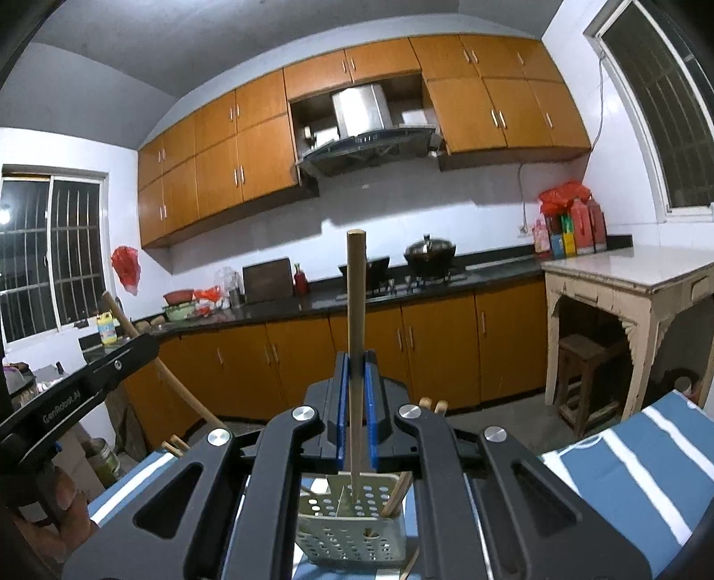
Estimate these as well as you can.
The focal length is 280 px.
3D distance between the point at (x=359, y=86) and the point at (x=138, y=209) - 2.2 metres
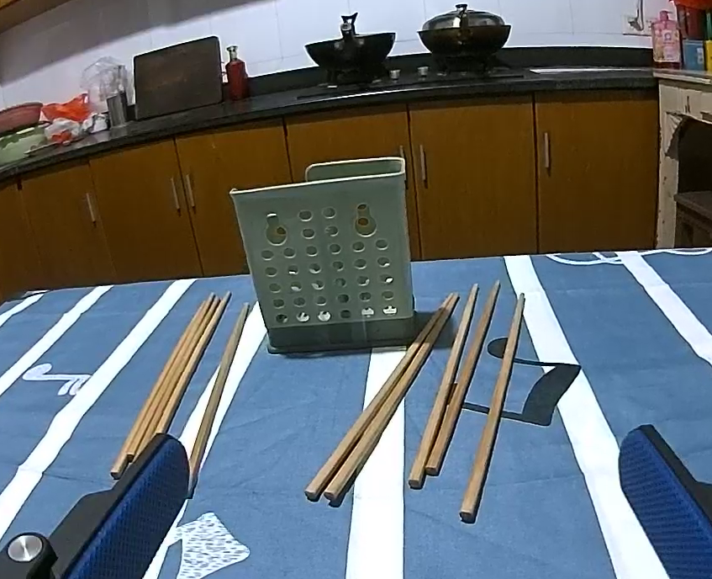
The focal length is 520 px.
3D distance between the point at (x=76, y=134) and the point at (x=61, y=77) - 0.4 metres
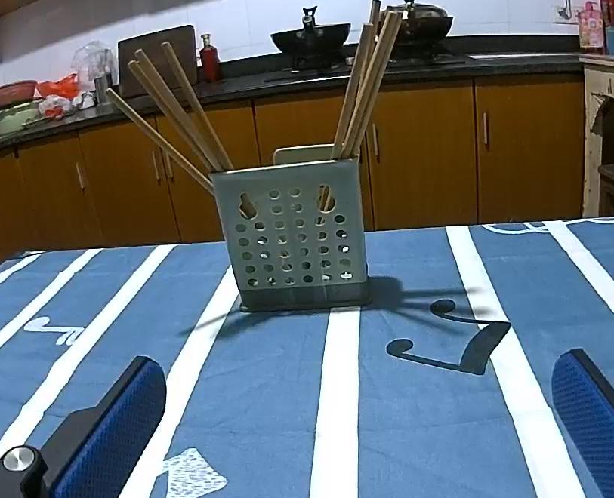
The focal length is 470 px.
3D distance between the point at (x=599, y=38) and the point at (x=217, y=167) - 2.1 metres
